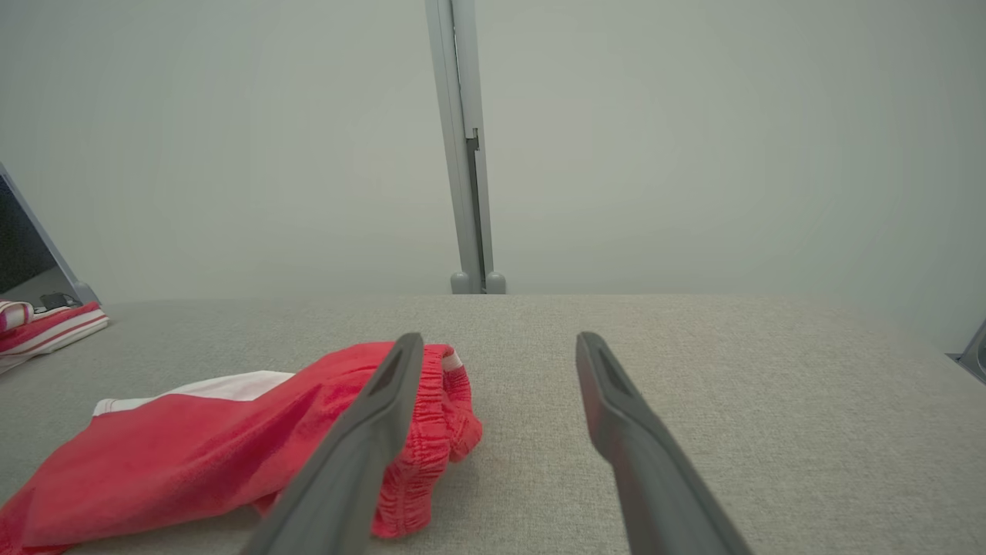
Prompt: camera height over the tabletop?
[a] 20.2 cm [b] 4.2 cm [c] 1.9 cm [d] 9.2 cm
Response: a

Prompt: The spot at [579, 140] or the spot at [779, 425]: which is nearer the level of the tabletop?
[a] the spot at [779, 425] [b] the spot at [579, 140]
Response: a

